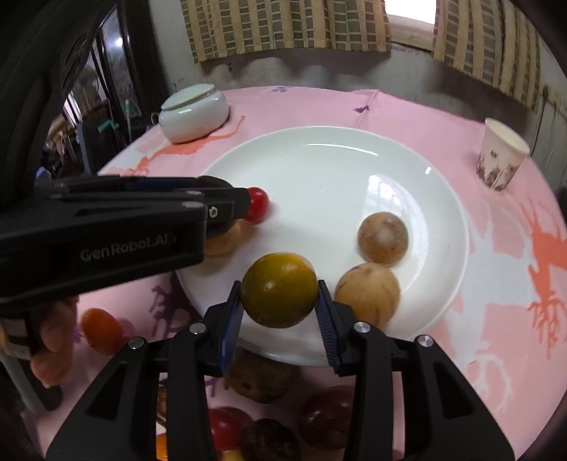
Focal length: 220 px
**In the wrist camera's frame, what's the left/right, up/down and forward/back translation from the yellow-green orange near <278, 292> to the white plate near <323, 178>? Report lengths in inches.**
1.8 inches right, 3.3 inches up, 5.2 inches forward

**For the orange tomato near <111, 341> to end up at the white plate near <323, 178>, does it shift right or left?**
right

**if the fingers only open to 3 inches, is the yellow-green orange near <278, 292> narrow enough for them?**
yes

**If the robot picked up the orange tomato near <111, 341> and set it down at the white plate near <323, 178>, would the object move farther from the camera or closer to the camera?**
farther

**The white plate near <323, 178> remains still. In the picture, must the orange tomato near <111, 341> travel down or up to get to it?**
up

